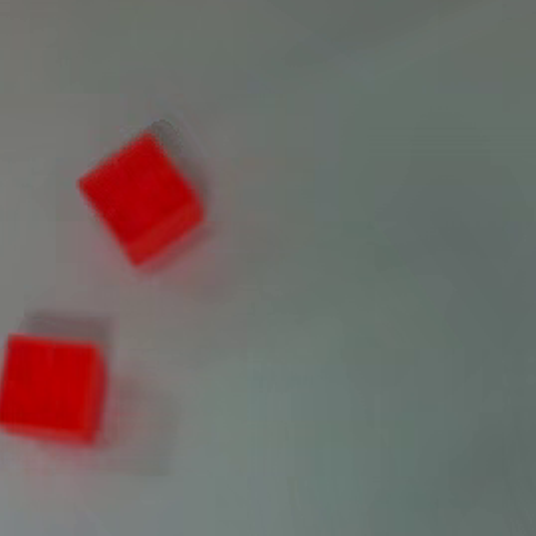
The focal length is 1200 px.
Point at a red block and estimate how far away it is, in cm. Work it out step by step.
Position in the image: (138, 194)
Edges: (112, 155), (174, 241)
Apparent size = sqrt((174 - 112)**2 + (241 - 155)**2) = 106 px
True size ~ 1.8 cm
Depth = focal length * true size / apparent size = 1200 * 1.8 / 106 = 20.4 cm
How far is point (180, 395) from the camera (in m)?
0.217
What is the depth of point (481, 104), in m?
0.225
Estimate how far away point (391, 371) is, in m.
0.216
